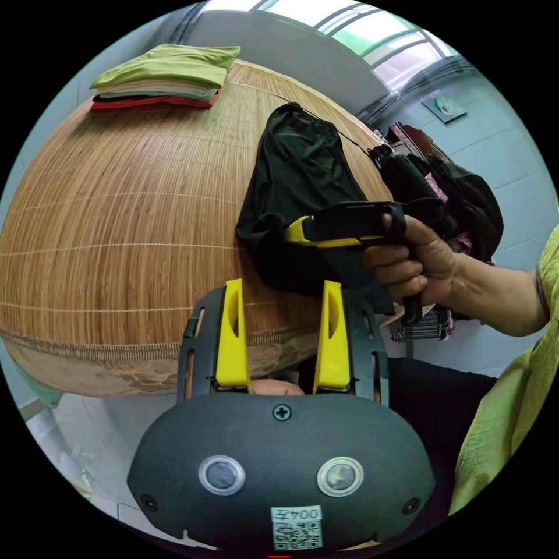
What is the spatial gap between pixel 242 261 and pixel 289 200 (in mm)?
140

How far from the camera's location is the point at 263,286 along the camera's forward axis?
0.20 metres

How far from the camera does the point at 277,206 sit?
0.781 ft

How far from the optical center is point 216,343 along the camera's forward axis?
74 millimetres

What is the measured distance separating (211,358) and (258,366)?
13.1 centimetres

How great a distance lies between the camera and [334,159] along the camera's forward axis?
0.37 m

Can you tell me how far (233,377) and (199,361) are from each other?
1.9 cm

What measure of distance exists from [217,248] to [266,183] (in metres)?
0.14

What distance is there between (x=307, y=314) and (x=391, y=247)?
0.464ft

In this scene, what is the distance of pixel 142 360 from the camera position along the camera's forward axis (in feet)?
0.39

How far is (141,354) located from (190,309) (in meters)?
0.07

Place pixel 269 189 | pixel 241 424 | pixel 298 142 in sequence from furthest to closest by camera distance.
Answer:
pixel 298 142, pixel 269 189, pixel 241 424

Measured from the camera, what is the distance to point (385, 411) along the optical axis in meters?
0.04

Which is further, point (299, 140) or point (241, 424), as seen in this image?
point (299, 140)

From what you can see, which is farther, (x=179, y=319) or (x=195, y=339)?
(x=179, y=319)

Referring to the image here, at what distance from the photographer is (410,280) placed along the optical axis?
0.434 feet

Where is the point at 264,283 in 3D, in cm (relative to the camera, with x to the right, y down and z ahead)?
(-2.2, -0.3, 20.5)

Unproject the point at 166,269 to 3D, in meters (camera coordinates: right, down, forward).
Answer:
(-0.122, -0.017, 0.148)

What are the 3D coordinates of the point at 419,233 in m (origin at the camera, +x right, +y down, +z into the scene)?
(0.125, -0.047, 0.114)

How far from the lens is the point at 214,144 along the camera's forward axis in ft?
0.67

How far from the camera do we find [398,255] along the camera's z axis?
0.13 meters

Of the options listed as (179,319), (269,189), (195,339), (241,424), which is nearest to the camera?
(241,424)

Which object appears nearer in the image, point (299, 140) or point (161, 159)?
point (161, 159)
